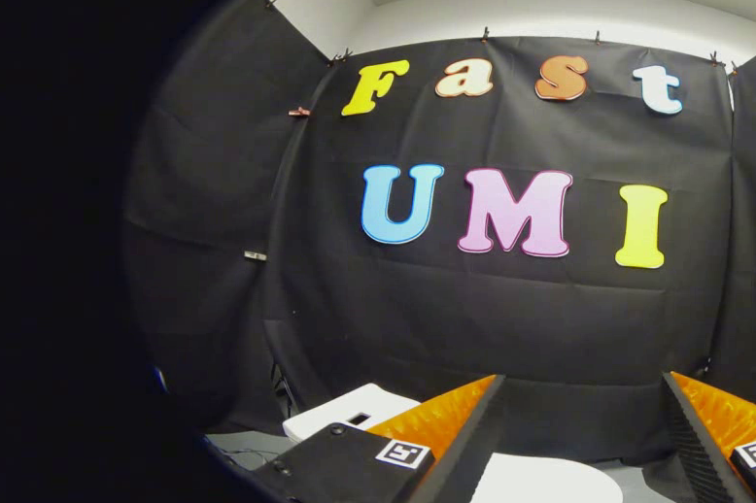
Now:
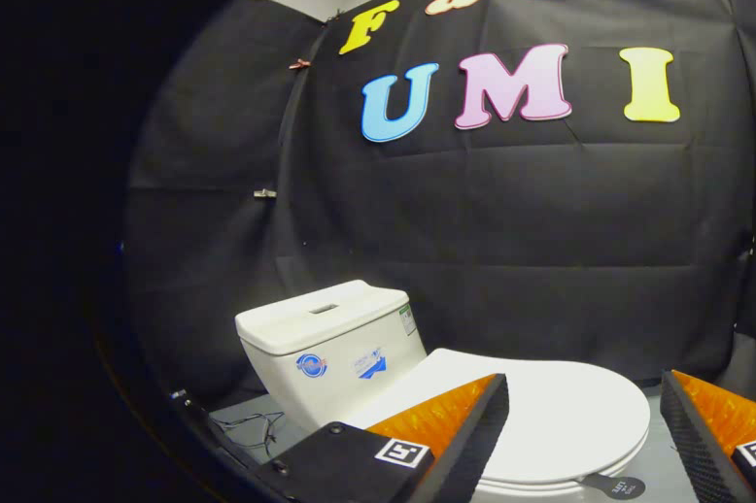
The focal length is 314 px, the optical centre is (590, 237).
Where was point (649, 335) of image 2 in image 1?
[615, 437]
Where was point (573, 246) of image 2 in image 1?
[557, 369]
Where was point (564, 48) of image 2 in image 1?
[568, 178]
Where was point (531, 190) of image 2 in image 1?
[524, 320]
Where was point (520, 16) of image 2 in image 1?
[530, 123]
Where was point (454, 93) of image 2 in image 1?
[458, 209]
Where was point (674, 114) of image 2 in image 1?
[659, 261]
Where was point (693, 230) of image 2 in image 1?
[662, 360]
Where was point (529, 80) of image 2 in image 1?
[532, 211]
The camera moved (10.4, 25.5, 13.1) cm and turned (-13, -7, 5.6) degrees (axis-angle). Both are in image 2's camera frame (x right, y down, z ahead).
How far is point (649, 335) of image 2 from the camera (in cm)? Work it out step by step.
In image 1: (615, 437)
Lens distortion: too large to triangulate
Depth by eye: about 98.1 cm
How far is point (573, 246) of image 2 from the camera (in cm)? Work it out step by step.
In image 1: (557, 369)
Lens distortion: too large to triangulate
Depth by eye: about 94.1 cm
